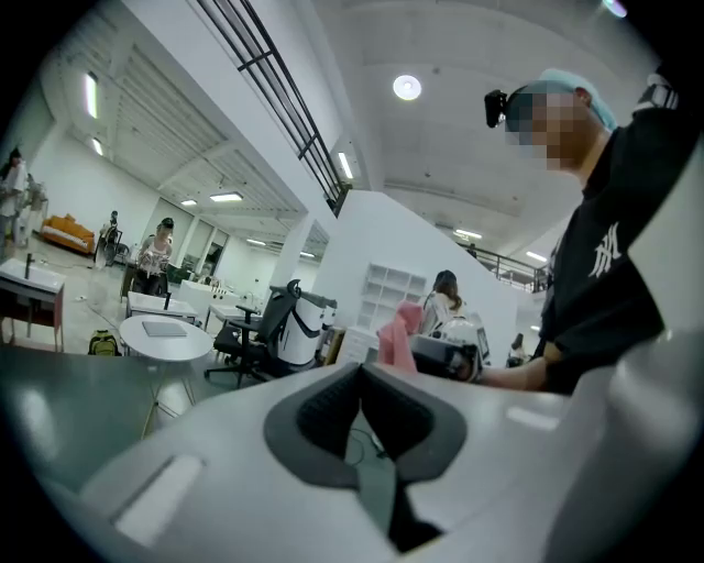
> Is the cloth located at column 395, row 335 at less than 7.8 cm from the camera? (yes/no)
no
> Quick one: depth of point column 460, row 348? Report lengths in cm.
I'd say 20 cm.
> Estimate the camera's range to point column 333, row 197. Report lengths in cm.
About 386 cm.
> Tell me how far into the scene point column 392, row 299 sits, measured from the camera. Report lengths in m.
Approximately 2.97 m.
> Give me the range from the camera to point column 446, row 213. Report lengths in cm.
573 cm from the camera.
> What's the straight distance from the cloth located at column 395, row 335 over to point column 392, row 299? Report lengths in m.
I get 2.86 m.
